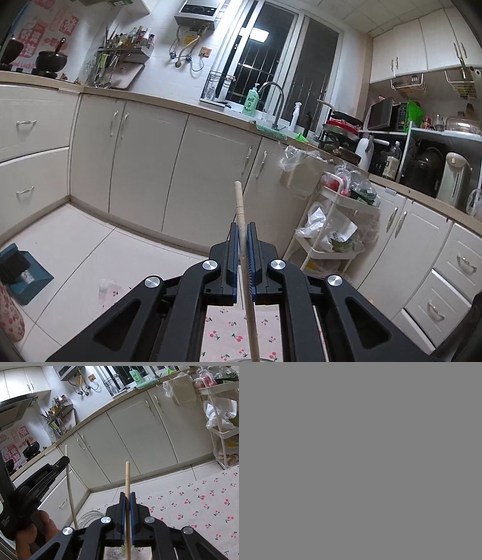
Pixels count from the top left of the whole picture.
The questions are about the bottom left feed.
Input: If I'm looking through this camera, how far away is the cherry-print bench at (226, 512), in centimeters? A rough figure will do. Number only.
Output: 16
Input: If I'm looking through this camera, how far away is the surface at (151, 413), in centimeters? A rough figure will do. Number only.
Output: 85
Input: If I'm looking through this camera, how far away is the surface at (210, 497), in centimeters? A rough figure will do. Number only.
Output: 21
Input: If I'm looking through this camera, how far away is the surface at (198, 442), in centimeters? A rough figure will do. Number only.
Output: 83
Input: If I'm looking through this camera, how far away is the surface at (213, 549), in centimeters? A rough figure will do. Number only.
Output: 4
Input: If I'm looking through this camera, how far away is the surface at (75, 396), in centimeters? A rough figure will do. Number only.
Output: 149
